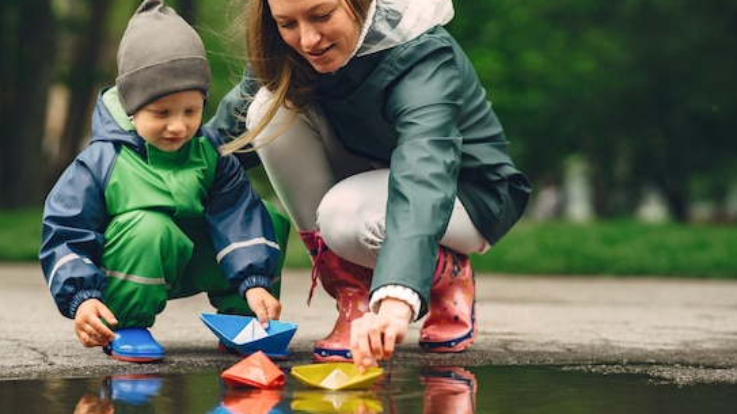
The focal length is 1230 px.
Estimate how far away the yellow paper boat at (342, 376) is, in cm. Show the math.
Edges: (291, 373), (383, 373)
True span ≈ 20.5 cm
Span in pixels = 383 - 291 = 92 px
Distance = focal length * true span / span in pixels = 1230 * 20.5 / 92 = 274.1 cm
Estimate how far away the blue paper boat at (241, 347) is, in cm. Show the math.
Edges: (200, 319), (297, 330)
True span ≈ 25.5 cm
Span in pixels = sqrt((297 - 200)^2 + (330 - 319)^2) = 98 px
Distance = focal length * true span / span in pixels = 1230 * 25.5 / 98 = 320.1 cm
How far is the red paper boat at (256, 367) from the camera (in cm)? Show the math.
Edges: (220, 373), (284, 384)
True span ≈ 14.4 cm
Span in pixels = sqrt((284 - 220)^2 + (384 - 373)^2) = 65 px
Distance = focal length * true span / span in pixels = 1230 * 14.4 / 65 = 272.5 cm
